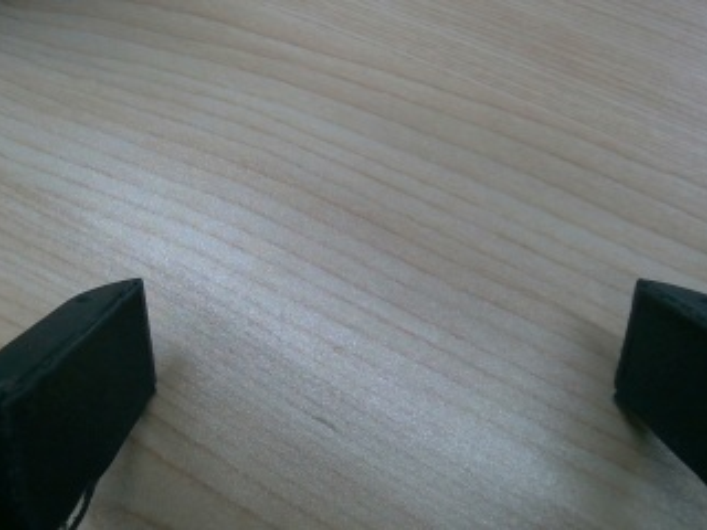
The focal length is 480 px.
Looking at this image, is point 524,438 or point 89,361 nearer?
point 89,361

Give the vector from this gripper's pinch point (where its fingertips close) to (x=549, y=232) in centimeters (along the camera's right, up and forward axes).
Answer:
(4.0, 1.6, 0.1)

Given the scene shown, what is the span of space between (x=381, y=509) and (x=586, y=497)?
0.038 meters

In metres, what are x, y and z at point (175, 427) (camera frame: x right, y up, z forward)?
(-0.035, -0.032, 0.093)

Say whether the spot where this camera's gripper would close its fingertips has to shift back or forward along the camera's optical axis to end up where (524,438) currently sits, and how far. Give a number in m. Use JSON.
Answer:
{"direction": "back", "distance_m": 0.019}

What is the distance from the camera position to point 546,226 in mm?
115

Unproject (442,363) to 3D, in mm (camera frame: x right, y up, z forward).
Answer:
(18, -20, 99)

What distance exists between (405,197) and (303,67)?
2.05 inches

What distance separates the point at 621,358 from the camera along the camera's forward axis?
0.086 m

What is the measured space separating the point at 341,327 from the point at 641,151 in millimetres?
91

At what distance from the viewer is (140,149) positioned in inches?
4.82

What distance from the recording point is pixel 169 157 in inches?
4.78

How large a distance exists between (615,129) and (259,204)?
9.5 cm

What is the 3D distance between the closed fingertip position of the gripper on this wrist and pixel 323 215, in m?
0.024

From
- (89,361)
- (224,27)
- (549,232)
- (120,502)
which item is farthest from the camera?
(224,27)

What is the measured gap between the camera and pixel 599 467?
91 mm

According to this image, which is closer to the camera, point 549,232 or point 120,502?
point 120,502

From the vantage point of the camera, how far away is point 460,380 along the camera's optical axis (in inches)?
3.85

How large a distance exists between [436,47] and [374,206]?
5.9 cm

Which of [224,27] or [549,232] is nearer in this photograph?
[549,232]

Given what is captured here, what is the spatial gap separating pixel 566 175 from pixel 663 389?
0.061 metres

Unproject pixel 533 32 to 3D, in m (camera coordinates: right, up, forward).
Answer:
(0.054, 0.070, 0.145)

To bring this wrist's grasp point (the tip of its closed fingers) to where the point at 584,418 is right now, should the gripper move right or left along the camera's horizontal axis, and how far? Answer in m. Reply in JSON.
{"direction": "right", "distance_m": 0.040}

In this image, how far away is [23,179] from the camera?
0.386 feet

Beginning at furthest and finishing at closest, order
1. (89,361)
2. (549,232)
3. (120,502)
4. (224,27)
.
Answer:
(224,27) > (549,232) > (120,502) > (89,361)

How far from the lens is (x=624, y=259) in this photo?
0.364ft

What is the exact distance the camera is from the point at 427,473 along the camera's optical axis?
0.090m
